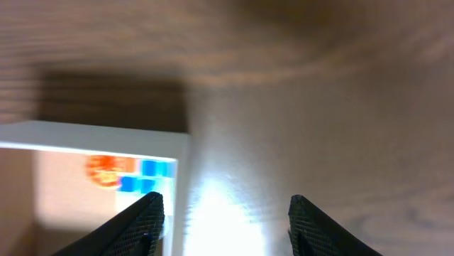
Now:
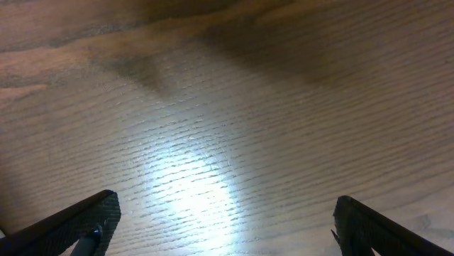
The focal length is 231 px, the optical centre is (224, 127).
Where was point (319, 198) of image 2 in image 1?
[345, 185]
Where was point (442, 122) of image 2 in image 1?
[421, 145]
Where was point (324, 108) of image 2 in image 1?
[352, 127]
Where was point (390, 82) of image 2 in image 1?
[390, 117]
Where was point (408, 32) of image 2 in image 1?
[400, 91]
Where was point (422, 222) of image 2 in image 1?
[412, 214]
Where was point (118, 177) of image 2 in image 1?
[226, 153]
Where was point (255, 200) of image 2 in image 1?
[305, 180]
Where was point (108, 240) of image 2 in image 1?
on the gripper
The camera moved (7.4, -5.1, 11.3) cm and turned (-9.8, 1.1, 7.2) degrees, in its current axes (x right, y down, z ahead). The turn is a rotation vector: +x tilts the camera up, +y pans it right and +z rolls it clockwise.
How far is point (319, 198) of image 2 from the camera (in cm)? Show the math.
In image 1: (345, 185)
Lens distortion: small
With the camera's turn undone = (345, 185) rotated by (9.8, -1.1, -7.2) degrees = (340, 129)
Shift in y = 129 - 198 = -69 px
Pixels from centre = 129 - 127 = 2 px
Depth = (focal length * move down - pixels from centre * move ahead) / shift = (231 * (-5.1) - 2 * 11.3) / (-69) = (-1178.1 - 22.6) / (-69) = -1200.7 / (-69) = 17.4 cm
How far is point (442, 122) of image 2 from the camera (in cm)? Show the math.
In image 1: (421, 145)
Lens distortion: small
With the camera's turn undone = (421, 145) rotated by (9.8, -1.1, -7.2) degrees = (414, 81)
Shift in y = 81 - 122 = -41 px
Pixels from centre = 81 - 127 = -46 px
Depth = (focal length * move down - pixels from centre * move ahead) / shift = (231 * (-5.1) - (-46) * 11.3) / (-41) = (-1178.1 - (-519.8)) / (-41) = -658.3 / (-41) = 16.1 cm
